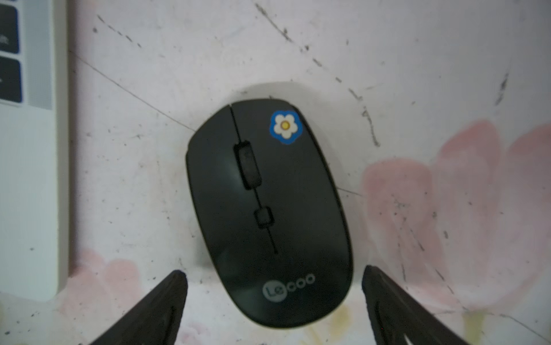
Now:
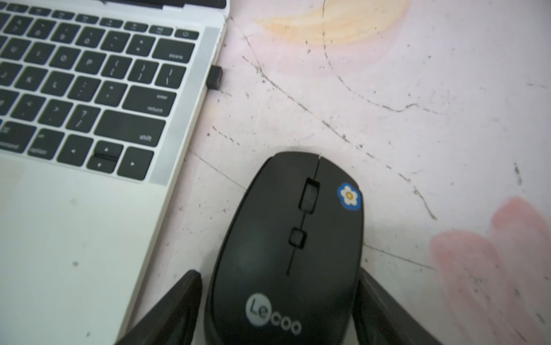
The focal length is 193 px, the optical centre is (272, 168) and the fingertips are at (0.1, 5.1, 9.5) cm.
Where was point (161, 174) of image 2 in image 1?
[40, 94]
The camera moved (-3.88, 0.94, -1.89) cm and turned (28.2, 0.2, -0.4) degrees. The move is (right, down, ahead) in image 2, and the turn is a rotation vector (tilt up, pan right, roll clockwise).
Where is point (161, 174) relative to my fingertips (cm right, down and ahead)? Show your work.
Match in image 1: (40, 94)
Lens distortion: small
Without the rotation = (40, 94) rotated by (-28.2, -0.2, 0.4) degrees = (53, 191)
Disparity in x = 53 - 161 = -108 px
Pixels from centre = 53 - 272 = -219 px
Depth = (focal length * move right - pixels from centre * move ahead) / disparity = (193 * (-3.88) - (-219) * (-1.89)) / (-108) = (-748.84 - 413.91) / (-108) = -1162.75 / (-108) = 10.8 cm
Right of the camera = (x - centre x) * depth / focal length = (161 - 272) * 10.8 / 193 = -6.2 cm
Down from the camera = (y - centre y) * depth / focal length = (174 - 168) * 10.8 / 193 = 0.3 cm
Offset = (right, down, depth) - fingertips = (-6.2, 0.3, 10.8) - (0.1, 5.1, 9.5) = (-6.3, -4.8, 1.3) cm
Between the fingers? no
